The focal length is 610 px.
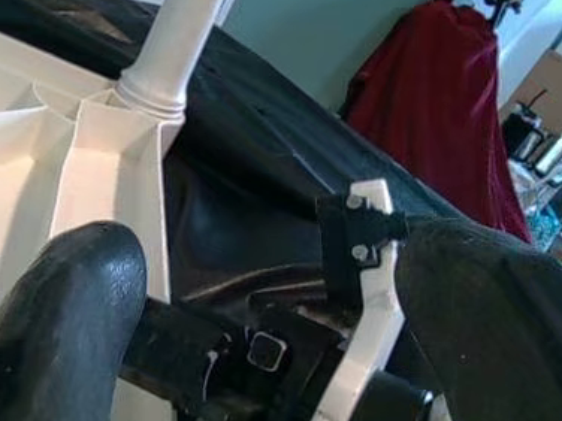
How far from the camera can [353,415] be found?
17.8 centimetres

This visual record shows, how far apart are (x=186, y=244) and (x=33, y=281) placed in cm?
31.3

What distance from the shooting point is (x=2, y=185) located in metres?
0.286

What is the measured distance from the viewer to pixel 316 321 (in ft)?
0.640

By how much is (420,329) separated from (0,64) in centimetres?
33.3

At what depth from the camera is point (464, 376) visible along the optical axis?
0.271 ft

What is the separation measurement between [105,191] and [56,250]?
0.267 m

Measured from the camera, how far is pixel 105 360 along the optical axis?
0.256 feet

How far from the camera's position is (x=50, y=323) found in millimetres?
66

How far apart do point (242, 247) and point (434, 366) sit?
0.335 meters

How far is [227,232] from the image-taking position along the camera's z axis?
43.1 cm

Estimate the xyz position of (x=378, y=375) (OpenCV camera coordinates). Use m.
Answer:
(0.029, 0.049, 0.184)

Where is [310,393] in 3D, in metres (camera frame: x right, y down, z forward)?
(0.008, 0.055, 0.182)

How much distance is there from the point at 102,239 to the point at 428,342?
0.052 meters

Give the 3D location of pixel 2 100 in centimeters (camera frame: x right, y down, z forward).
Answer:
(-16.8, -6.6, 35.2)

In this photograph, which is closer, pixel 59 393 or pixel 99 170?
pixel 59 393

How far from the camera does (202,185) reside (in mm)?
467

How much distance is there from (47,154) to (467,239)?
28.7 cm

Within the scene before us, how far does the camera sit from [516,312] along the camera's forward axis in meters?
0.072
